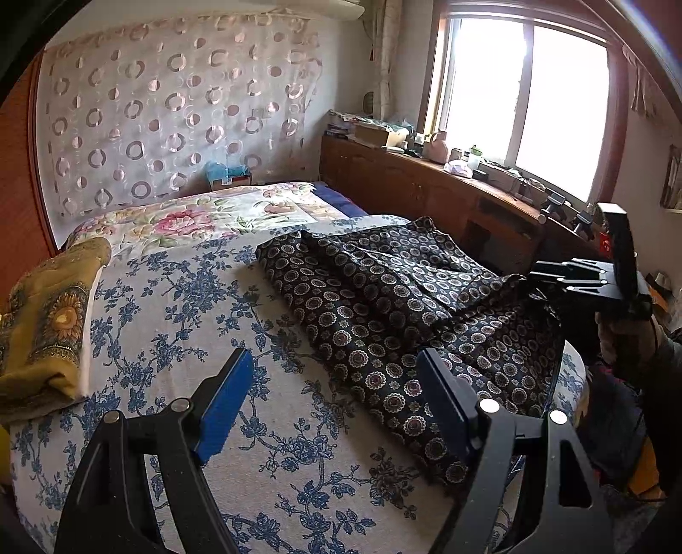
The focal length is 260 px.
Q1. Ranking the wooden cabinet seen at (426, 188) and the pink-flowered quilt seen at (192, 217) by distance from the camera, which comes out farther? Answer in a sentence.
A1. The wooden cabinet is further away.

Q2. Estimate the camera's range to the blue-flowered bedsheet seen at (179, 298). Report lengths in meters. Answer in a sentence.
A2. It's about 0.26m away.

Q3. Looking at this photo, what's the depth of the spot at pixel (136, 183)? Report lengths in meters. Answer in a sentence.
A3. It's about 1.40m away.

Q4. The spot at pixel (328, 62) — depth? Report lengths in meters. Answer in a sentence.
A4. The spot at pixel (328, 62) sits about 1.61m away.

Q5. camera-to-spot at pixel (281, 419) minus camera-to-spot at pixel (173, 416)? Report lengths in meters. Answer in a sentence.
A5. The gap is 0.11m.

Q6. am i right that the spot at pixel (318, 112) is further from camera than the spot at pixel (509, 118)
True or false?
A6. true

